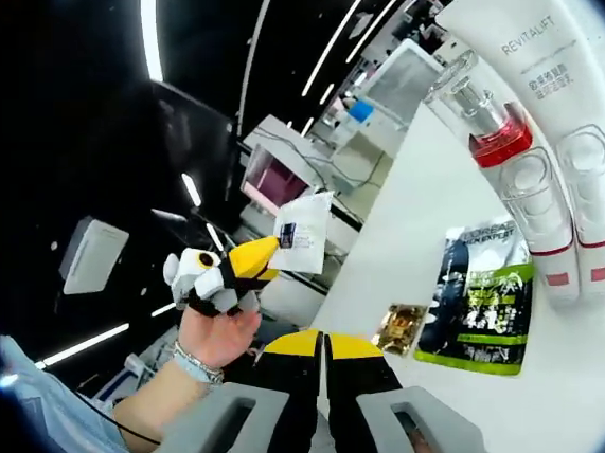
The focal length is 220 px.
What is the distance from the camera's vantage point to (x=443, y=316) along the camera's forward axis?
17.3cm

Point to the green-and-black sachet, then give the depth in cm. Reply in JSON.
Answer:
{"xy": [481, 292], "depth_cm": 14.7}

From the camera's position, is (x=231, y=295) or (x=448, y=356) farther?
(x=231, y=295)

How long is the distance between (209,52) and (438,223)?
2.906m

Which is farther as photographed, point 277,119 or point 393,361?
point 277,119

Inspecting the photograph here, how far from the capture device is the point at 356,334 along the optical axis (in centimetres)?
28.9

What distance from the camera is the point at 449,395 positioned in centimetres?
11.1

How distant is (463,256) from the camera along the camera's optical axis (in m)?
0.192

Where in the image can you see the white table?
[562,398]

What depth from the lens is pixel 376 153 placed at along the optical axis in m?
3.053

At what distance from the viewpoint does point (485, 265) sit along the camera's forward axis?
158mm

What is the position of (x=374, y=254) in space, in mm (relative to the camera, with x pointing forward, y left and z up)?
(396, -133, -52)

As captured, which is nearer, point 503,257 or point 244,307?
point 503,257

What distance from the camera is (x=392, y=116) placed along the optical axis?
3.484 feet

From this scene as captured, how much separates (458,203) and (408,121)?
1.041 metres

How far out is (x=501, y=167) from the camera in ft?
0.231

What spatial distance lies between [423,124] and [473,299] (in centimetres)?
61.9

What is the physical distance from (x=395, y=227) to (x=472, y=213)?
17.1 centimetres

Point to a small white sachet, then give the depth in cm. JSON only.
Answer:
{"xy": [305, 234], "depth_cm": 17.4}

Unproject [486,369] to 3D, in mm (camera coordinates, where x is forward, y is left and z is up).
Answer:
(97, -135, -109)
